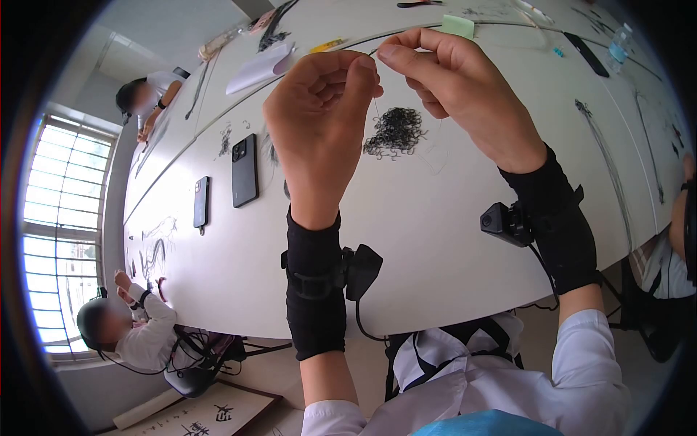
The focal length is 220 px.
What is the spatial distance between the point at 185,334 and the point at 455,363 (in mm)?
1015

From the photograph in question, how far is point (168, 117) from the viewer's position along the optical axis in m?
0.671

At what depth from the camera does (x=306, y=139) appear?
0.434 feet

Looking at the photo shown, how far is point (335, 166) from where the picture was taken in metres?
0.144

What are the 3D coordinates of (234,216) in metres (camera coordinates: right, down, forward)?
(-0.285, -0.028, 0.434)

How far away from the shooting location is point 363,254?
0.225 metres

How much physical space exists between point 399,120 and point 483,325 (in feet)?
1.476

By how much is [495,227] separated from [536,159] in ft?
0.290

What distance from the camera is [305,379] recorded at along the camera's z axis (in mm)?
237

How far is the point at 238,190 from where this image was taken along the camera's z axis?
16.85 inches

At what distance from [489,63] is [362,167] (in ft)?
0.869

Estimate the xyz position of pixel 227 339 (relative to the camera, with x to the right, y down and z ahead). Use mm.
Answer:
(-625, 503, 793)

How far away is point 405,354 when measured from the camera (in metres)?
0.454

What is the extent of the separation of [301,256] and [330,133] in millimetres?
115

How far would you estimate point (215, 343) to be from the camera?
75.2 cm

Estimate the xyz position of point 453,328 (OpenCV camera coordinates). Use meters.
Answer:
(0.196, 0.215, 0.421)

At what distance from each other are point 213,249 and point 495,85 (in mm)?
590

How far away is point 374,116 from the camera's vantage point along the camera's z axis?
0.356 m
